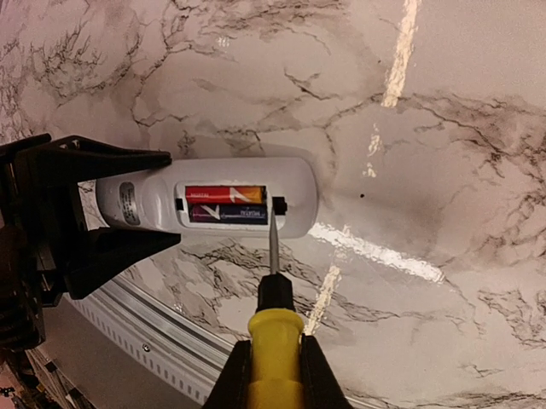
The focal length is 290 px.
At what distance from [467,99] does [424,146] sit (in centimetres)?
3.5

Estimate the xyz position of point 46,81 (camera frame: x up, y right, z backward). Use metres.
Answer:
(0.142, -0.257, -0.258)

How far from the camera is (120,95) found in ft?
0.68

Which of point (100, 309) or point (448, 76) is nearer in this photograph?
point (448, 76)

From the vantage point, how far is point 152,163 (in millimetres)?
158

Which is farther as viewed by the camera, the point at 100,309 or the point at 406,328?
the point at 100,309

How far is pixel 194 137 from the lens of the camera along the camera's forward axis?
0.19 metres

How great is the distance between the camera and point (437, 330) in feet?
0.49

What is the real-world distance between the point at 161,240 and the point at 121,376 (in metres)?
0.32

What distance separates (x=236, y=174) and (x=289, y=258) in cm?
6.4

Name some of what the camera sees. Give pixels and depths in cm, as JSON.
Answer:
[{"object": "screwdriver", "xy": [275, 336], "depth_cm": 8.1}]

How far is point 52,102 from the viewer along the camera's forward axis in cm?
25.8

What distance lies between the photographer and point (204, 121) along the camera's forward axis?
180 mm

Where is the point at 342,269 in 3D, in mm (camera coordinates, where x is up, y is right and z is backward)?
(-39, 45, -166)

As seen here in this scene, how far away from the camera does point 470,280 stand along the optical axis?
134mm

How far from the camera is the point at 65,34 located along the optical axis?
227 mm

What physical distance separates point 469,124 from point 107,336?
16.73 inches
